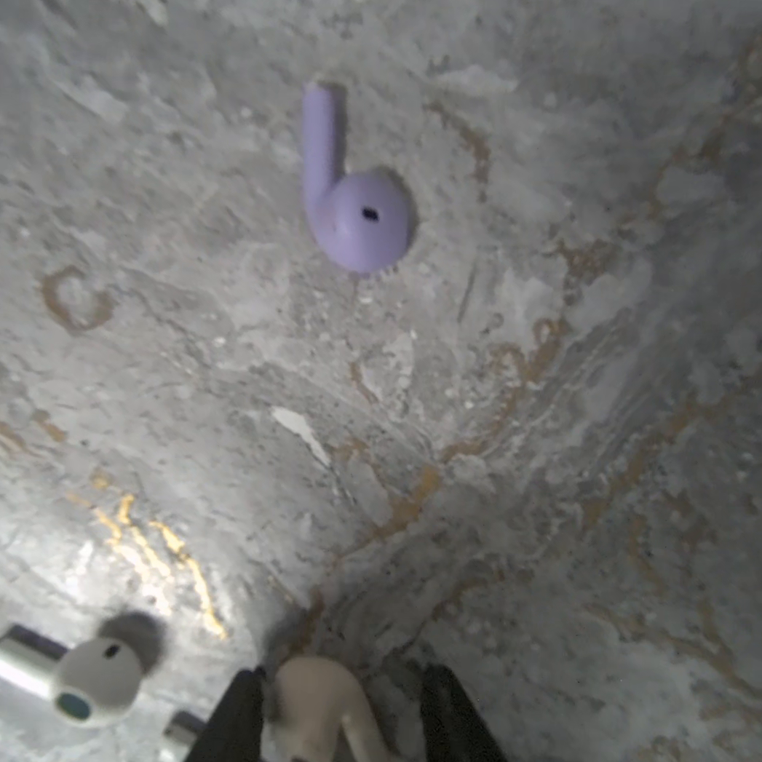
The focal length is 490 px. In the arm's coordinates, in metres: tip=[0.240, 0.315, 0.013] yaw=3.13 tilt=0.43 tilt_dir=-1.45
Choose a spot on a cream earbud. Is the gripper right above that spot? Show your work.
Cream earbud: at (322, 702)
Going straight down, the gripper lands at: (337, 695)
Error right in the picture ≈ -0.003 m
Error up in the picture ≈ -0.001 m
Picture right, in the arm's axes = (cos(yaw), sin(yaw)) = (cos(3.13), sin(3.13)) = (-1.000, 0.012)
Picture up, in the arm's axes = (-sin(yaw), cos(yaw)) = (-0.012, -1.000)
Move = error right × picture right + error up × picture up = -0.003 × (-1.000, 0.012) + (-0.001) × (-0.012, -1.000) = (0.003, 0.001) m
New position = tip + move = (0.240, 0.315) + (0.003, 0.001) = (0.243, 0.316) m
Length of the move = √(0.003² + 0.001²) = 0.003 m
Lined up (within 0.02 m)? 0.003 < 0.02, so yes
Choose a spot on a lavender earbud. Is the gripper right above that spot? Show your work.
Lavender earbud: at (356, 208)
Going straight down, the gripper lands at: (337, 695)
Error right in the picture ≈ 0.004 m
Error up in the picture ≈ 0.083 m
Picture right, in the arm's axes = (cos(yaw), sin(yaw)) = (cos(3.13), sin(3.13)) = (-1.000, 0.012)
Picture up, in the arm's axes = (-sin(yaw), cos(yaw)) = (-0.012, -1.000)
Move = error right × picture right + error up × picture up = 0.004 × (-1.000, 0.012) + 0.083 × (-0.012, -1.000) = (-0.005, -0.083) m
New position = tip + move = (0.240, 0.315) + (-0.005, -0.083) = (0.235, 0.232) m
Length of the move = √((-0.005)² + (-0.083)²) = 0.083 m
Lined up (within 0.02 m)? 0.083 ≥ 0.02, so no
